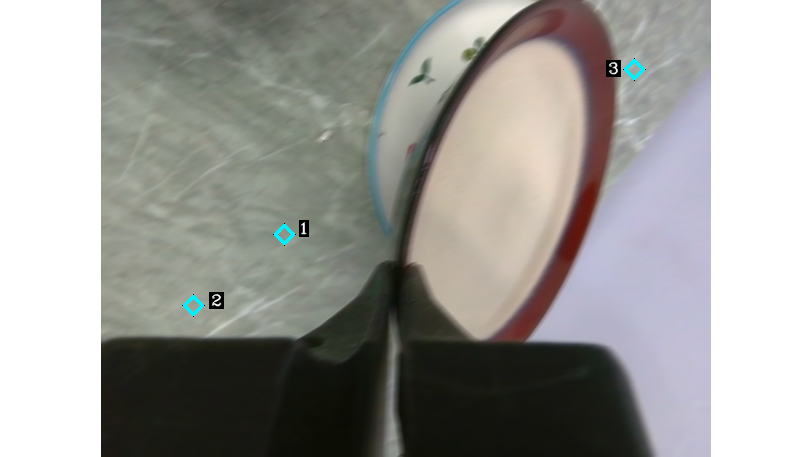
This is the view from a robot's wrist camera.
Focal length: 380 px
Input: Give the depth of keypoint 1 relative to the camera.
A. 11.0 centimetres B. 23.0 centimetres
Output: B.
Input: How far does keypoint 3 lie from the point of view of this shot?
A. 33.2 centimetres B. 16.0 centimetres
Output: A.
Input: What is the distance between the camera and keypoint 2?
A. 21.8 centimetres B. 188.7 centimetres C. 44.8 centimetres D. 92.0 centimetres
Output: A.
